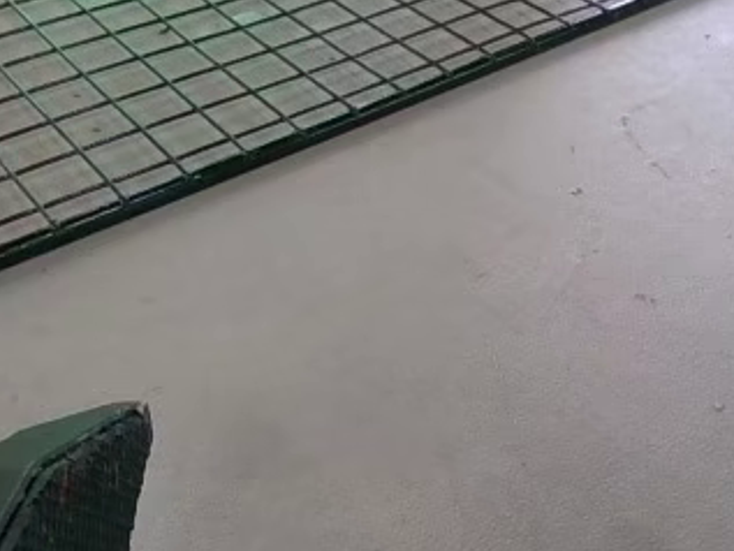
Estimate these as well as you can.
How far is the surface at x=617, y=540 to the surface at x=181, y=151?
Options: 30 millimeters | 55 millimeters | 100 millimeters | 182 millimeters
100 millimeters
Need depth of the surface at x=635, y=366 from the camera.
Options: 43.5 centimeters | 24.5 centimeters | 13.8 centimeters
13.8 centimeters
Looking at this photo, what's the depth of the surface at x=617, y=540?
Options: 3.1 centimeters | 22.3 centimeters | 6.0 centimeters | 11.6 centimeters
11.6 centimeters
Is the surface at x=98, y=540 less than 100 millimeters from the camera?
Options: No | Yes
Yes
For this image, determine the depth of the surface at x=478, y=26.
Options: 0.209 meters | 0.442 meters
0.209 meters
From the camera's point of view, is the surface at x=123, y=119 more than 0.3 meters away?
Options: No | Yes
No
